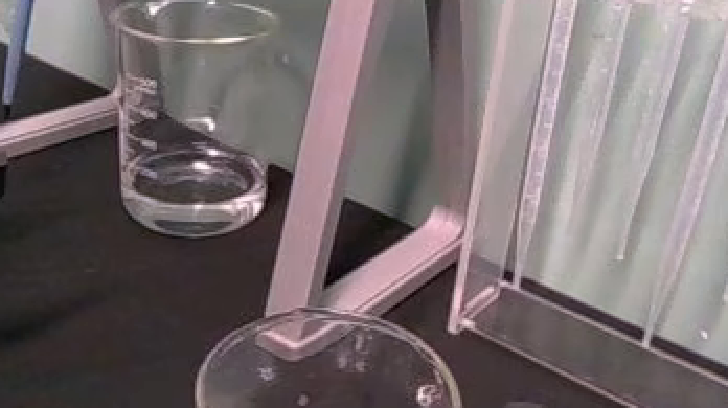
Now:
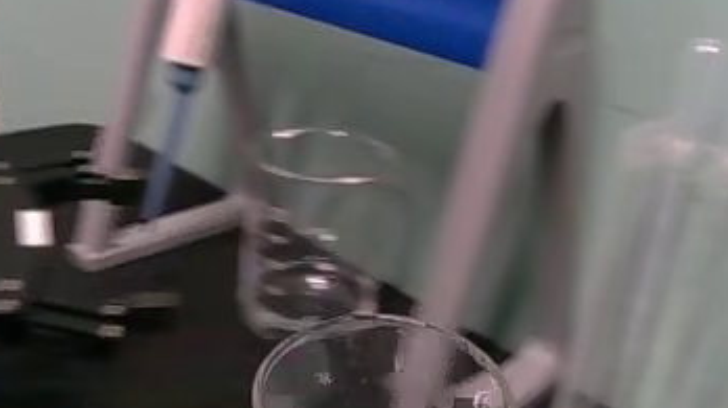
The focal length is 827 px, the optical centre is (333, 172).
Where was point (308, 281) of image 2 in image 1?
[192, 167]
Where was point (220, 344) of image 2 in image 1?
[97, 236]
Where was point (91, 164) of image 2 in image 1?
out of view
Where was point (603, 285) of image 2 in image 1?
[501, 129]
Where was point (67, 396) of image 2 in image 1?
out of view
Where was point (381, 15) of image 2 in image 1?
out of view
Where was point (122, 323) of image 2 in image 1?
out of view
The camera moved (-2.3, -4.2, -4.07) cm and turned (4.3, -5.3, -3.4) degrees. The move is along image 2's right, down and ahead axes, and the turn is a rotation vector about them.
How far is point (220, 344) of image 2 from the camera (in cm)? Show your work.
Match in image 1: (97, 236)
Lens distortion: small
With the camera's turn undone = (97, 236) rotated by (-4.3, 5.3, 3.4) degrees = (171, 285)
Parallax in y = 285 - 344 = -59 px
Pixels from centre = 285 - 172 = 113 px
Depth = (focal length · move down - pixels from centre · move ahead) / parallax = (827 · (-4.2) - 113 · (-4.07)) / (-59) = (-3473.4 - (-459.91)) / (-59) = -3013.49 / (-59) = 51.1 cm
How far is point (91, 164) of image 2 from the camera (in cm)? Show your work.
Match in image 1: out of view, so can't triangulate
Depth ≈ 40.1 cm
